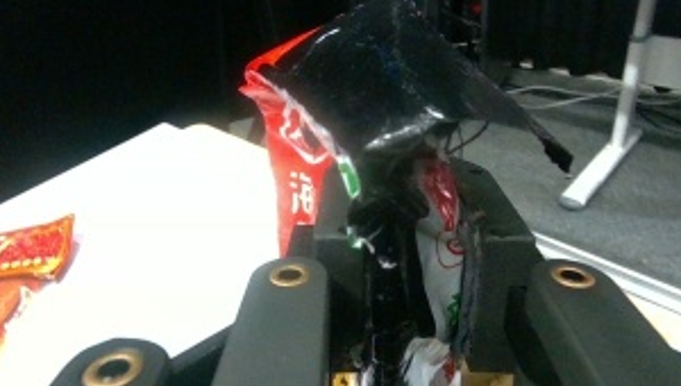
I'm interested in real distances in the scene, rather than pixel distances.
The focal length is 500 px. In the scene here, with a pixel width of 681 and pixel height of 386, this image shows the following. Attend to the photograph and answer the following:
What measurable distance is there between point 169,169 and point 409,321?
63.0 cm

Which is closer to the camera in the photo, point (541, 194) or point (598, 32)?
point (541, 194)

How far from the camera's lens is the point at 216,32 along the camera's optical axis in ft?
5.200

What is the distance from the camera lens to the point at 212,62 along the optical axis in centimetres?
161.2

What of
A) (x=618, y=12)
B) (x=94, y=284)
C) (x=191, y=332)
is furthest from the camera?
(x=618, y=12)

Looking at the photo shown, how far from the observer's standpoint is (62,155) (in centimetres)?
131.9

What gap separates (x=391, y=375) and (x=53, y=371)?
1.417 feet

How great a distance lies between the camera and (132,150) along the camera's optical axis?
720 millimetres

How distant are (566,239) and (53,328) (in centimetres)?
126.2

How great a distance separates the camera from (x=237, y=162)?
66.0cm

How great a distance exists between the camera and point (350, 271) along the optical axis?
0.079 meters

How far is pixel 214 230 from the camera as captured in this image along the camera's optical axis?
547 millimetres

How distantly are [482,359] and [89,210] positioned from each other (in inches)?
24.61

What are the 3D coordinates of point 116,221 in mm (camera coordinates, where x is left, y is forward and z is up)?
(261, 584, -33)

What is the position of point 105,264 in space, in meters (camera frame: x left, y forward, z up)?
(0.246, 0.524, -0.075)

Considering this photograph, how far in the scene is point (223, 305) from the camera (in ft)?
1.500

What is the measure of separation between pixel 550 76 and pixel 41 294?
2108mm

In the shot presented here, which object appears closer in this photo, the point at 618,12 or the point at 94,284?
the point at 94,284

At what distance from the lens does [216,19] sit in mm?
1566

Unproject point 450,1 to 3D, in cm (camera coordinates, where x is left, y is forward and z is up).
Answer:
(-39.8, 175.0, 69.4)

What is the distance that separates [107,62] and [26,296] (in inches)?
40.52

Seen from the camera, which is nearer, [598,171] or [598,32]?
[598,171]

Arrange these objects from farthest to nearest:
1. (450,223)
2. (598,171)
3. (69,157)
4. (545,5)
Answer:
(545,5), (598,171), (69,157), (450,223)
